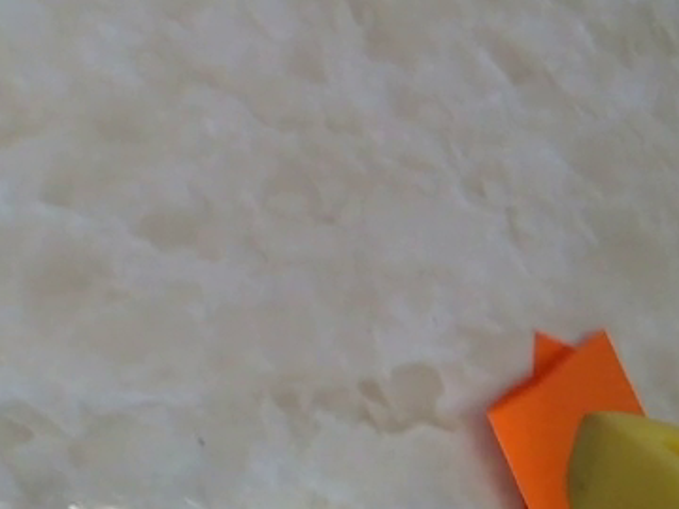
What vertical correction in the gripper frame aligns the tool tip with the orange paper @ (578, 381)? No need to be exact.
down: 15 cm
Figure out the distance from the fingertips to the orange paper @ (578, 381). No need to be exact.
27 cm
